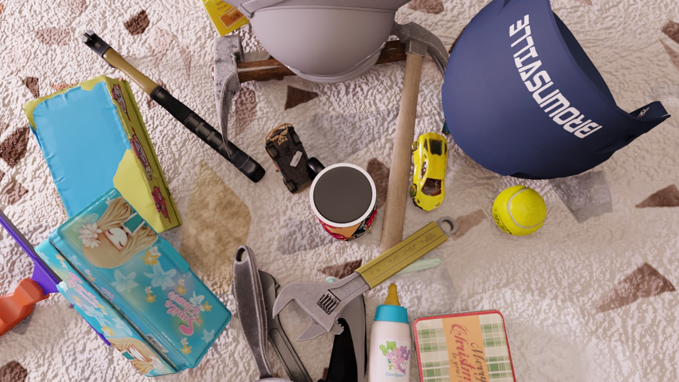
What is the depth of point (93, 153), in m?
0.618
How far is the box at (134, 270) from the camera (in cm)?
61.6
